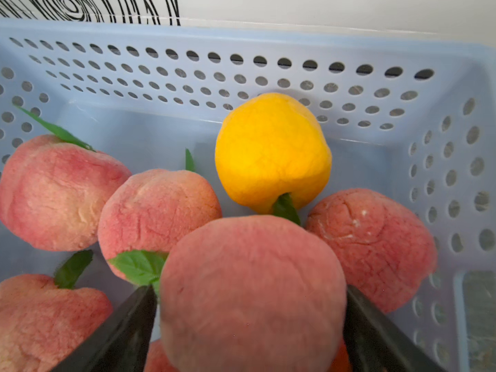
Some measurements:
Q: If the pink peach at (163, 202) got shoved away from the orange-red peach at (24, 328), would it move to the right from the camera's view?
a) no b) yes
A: b)
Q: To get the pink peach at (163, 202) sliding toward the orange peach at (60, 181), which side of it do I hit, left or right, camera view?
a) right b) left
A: a)
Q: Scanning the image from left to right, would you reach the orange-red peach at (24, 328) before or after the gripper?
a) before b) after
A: a)
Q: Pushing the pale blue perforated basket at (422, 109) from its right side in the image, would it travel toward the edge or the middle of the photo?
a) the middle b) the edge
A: a)
